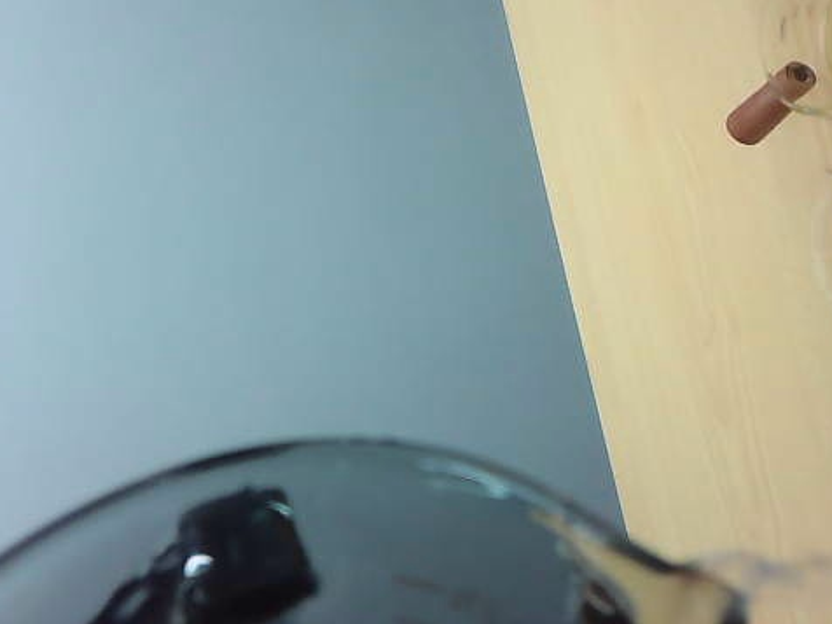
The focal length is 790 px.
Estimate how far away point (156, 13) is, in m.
1.734
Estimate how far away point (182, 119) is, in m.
1.691
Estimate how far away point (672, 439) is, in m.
0.547
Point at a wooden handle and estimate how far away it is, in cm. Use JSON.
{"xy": [766, 109], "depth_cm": 34.0}
